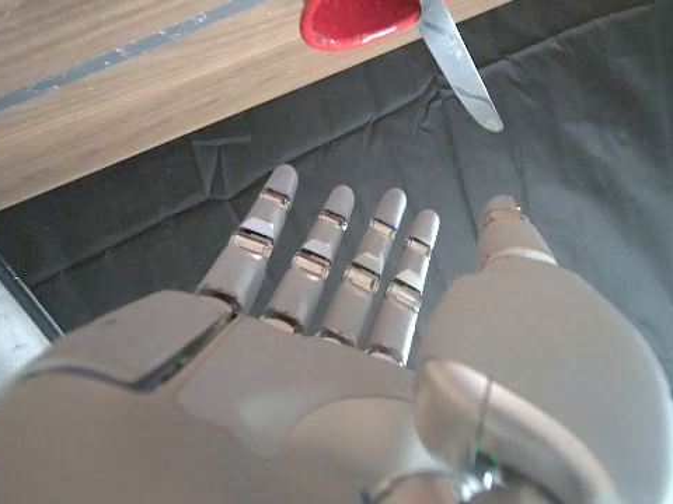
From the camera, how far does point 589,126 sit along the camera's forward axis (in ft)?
1.745

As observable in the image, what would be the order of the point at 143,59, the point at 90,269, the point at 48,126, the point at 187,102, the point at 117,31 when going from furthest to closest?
the point at 90,269, the point at 187,102, the point at 48,126, the point at 143,59, the point at 117,31

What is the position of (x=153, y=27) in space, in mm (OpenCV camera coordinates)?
(-131, -151, 248)

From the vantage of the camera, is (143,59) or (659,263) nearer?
(143,59)

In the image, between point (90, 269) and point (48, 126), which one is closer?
point (48, 126)

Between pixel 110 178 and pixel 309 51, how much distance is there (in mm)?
382

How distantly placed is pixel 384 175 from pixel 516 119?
0.252m

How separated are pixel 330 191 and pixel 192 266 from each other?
0.889ft

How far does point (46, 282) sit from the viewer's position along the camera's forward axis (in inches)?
22.92

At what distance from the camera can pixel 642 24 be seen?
50.5cm

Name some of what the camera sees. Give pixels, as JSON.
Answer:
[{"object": "knife", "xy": [461, 63]}]

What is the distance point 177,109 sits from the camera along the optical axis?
41.6cm

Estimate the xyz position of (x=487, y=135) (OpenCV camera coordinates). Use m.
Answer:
(0.269, -0.191, 0.533)

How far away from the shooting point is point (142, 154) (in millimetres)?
538

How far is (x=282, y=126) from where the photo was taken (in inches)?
20.84

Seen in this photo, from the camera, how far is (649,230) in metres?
0.566

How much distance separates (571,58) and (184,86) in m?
0.610

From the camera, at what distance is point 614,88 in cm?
52.2
